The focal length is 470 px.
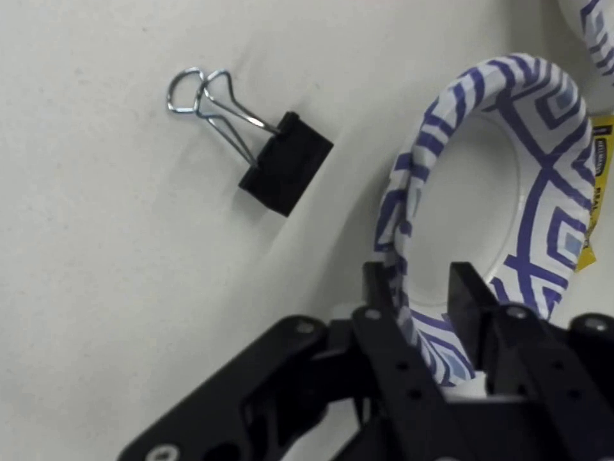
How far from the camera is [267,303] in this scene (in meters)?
0.20

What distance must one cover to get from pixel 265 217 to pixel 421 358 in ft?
0.32

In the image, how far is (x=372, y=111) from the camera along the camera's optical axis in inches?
7.74

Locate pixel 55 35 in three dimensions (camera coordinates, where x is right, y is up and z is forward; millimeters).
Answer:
(-68, 53, 132)

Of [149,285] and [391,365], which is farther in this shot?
[149,285]

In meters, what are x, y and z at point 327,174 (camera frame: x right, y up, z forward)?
(0.009, 0.023, 0.194)

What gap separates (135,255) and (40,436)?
0.222 ft

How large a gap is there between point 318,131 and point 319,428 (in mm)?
148

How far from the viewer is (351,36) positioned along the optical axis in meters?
0.18

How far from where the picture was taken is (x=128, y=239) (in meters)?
0.16

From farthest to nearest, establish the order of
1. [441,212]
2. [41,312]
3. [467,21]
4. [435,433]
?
[441,212]
[467,21]
[41,312]
[435,433]

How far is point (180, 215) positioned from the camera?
16.5 cm

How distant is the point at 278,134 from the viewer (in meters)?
0.17

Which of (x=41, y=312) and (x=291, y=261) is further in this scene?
(x=291, y=261)

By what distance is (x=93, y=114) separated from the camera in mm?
143

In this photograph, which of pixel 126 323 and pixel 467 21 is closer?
pixel 126 323

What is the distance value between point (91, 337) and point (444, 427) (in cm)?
12.7

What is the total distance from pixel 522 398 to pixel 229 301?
0.12m

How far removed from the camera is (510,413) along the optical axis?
0.295 ft

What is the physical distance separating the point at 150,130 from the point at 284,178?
0.05 metres

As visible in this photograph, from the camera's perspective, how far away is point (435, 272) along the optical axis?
9.59 inches

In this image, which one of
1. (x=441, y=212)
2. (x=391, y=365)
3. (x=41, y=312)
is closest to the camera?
(x=391, y=365)

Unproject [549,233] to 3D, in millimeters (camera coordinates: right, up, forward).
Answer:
(135, -2, 252)
